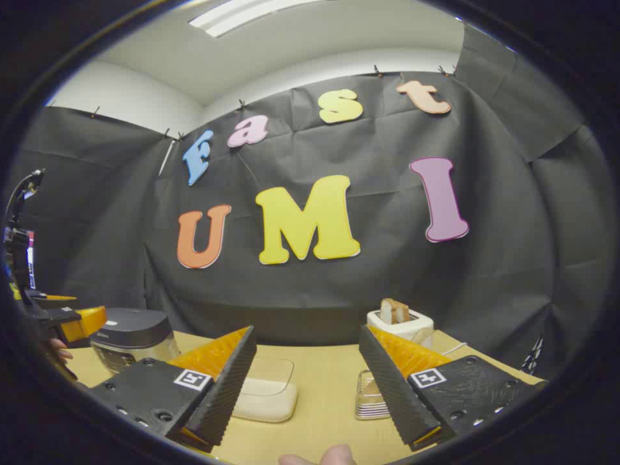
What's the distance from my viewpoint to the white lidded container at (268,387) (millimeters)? 329
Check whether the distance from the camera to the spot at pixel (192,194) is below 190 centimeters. yes
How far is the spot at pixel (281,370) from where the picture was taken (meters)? 0.465
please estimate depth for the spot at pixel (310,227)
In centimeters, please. 70.2
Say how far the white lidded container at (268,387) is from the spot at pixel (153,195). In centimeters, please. 129.7
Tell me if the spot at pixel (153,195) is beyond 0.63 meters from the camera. yes
